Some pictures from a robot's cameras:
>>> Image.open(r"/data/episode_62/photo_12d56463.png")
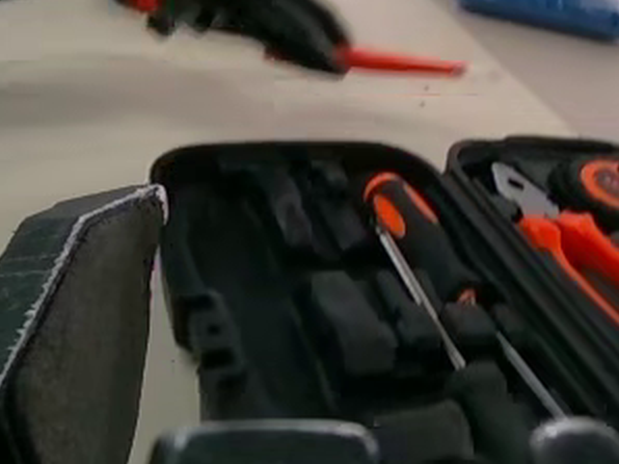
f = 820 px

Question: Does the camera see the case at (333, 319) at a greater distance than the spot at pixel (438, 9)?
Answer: no

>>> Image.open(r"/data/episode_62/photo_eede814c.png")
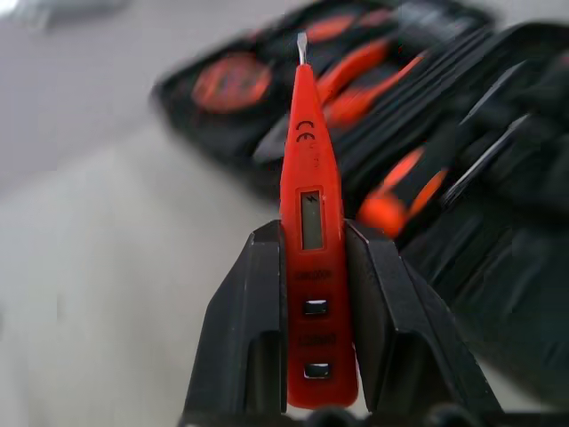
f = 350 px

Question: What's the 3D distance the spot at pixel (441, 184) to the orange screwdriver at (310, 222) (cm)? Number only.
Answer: 9.9

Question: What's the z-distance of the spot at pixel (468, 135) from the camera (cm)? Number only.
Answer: 17.6

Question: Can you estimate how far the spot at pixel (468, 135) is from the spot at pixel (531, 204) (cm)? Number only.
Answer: 4.5

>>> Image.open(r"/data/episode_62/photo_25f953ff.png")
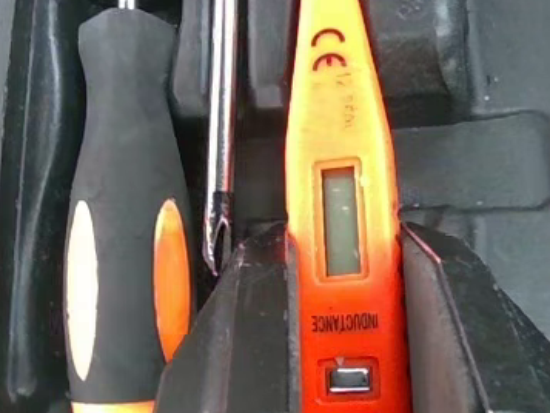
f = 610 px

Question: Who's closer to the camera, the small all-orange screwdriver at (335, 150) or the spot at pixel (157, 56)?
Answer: small all-orange screwdriver at (335, 150)

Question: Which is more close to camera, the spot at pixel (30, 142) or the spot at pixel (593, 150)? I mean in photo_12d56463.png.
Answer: spot at pixel (30, 142)

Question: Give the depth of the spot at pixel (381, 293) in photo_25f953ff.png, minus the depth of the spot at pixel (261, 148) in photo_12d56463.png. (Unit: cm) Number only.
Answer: -29.7

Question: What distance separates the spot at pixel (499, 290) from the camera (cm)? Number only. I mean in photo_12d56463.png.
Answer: 33.7

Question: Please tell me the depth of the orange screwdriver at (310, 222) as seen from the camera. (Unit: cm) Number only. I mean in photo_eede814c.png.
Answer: 8.9

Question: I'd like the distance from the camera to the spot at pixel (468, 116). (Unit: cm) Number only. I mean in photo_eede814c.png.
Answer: 18.4

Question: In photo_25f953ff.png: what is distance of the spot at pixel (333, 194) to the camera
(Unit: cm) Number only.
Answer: 9.3

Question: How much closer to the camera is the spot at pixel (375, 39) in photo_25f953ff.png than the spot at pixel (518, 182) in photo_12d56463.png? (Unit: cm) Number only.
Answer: 31.7

